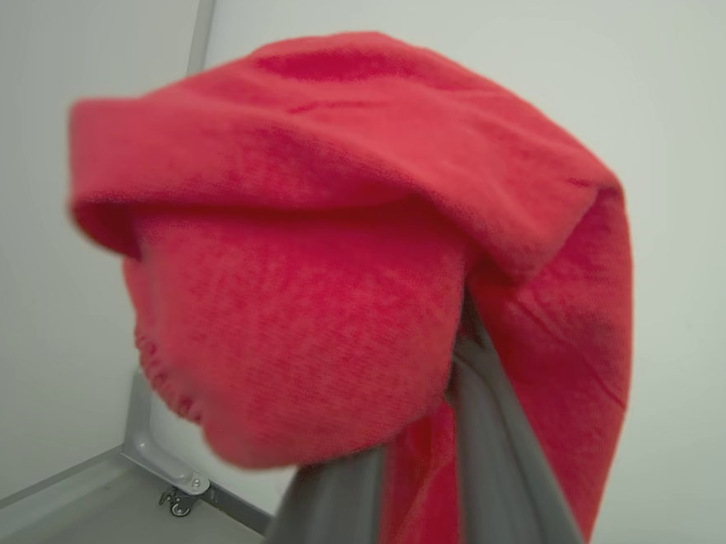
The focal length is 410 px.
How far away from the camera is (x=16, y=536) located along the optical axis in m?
0.699

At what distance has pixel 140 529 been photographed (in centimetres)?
76.2

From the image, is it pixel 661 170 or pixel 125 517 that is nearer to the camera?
pixel 661 170

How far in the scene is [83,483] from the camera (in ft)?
2.670

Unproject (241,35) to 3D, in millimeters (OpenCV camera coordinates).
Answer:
(-188, -369, 654)

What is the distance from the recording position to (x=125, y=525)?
765 mm

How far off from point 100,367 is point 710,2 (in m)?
1.062

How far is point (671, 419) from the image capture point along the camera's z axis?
476 millimetres

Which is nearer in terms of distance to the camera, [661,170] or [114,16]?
[661,170]

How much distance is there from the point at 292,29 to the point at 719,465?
827mm

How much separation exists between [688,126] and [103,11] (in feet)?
2.621

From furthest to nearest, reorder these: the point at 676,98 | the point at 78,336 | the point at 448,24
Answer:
the point at 78,336 > the point at 448,24 > the point at 676,98

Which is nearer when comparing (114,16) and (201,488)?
(114,16)

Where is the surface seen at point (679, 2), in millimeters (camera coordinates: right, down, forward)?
(360, -309, 425)

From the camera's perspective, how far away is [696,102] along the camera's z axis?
431mm

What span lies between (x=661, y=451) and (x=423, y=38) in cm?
62.3

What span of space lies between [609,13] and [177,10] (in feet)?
2.228

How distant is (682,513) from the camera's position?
1.573 ft

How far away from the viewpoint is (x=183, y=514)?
2.645 ft

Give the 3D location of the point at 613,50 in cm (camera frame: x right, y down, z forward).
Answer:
(29.7, -26.5, 45.8)

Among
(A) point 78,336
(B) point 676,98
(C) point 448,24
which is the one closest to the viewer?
(B) point 676,98

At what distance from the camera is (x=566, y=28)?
0.475 m

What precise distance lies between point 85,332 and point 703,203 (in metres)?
0.945
